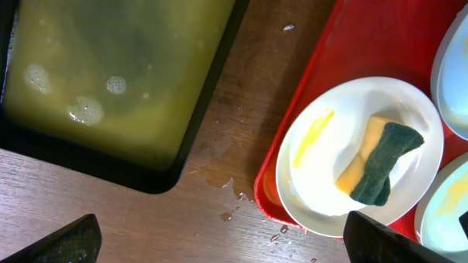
### Ignoring left-right and up-down, how far ahead of the fingers along the approach axis is the sponge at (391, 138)?
15.5 centimeters.

### The plate at (383, 96) sits on which side of the fingers, left or right?
Right.

### Which way should I jog the tool to line it up with the red tray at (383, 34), left or right?
Right.

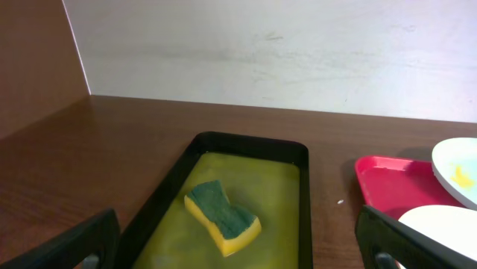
### Ignoring left-right and up-down, how far ahead of the fingers along the approach axis is the red tray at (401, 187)?
22.2 centimeters.

### The red tray sits on which side of the fingers, left or right?
Right.

